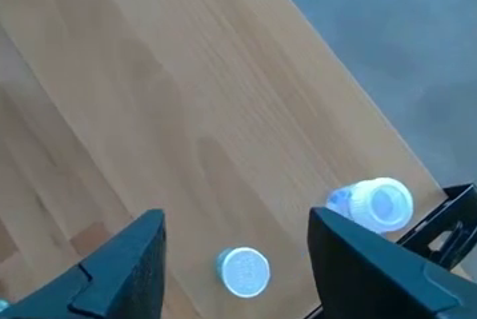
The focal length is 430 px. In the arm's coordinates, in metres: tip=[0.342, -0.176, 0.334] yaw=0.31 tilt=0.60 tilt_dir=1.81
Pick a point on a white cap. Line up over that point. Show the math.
White cap: at (243, 263)
Where the gripper would land: (204, 248)
Gap right in the image ≈ 0.018 m
Gap up in the image ≈ -0.010 m
Image right, in the arm's axes = (cos(yaw), sin(yaw)) = (cos(0.31), sin(0.31)) = (0.952, 0.305)
Image up, in the arm's axes = (-sin(yaw), cos(yaw)) = (-0.305, 0.952)
Move = gap right × image right + gap up × image up = 0.018 × (0.952, 0.305) + (-0.010) × (-0.305, 0.952) = (0.020, -0.004) m
Target = tip + move = (0.342, -0.176) + (0.020, -0.004) = (0.362, -0.180) m
Length of the move = √(0.020² + (-0.004)²) = 0.02040 m
Already lined up (within 0.02 m)? 0.02040 ≥ 0.02, so no
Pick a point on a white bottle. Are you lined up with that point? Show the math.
White bottle: at (373, 202)
Where the gripper would land: (204, 248)
Gap right in the image ≈ 0.097 m
Gap up in the image ≈ 0.025 m
Image right, in the arm's axes = (cos(yaw), sin(yaw)) = (cos(0.31), sin(0.31)) = (0.952, 0.305)
Image up, in the arm's axes = (-sin(yaw), cos(yaw)) = (-0.305, 0.952)
Move = gap right × image right + gap up × image up = 0.097 × (0.952, 0.305) + 0.025 × (-0.305, 0.952) = (0.085, 0.053) m
Target = tip + move = (0.342, -0.176) + (0.085, 0.053) = (0.427, -0.123) m
Length of the move = √(0.085² + 0.053²) = 0.100 m
Lined up (within 0.02 m)? 0.100 ≥ 0.02, so no
